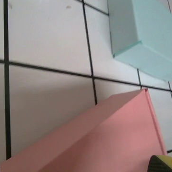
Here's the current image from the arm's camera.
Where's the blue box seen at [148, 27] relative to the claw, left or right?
My answer: right.
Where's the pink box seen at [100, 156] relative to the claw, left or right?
My answer: right.
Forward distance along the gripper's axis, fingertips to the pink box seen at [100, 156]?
Something like 3.3 cm.
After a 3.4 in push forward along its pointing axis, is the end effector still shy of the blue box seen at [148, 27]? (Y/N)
Y
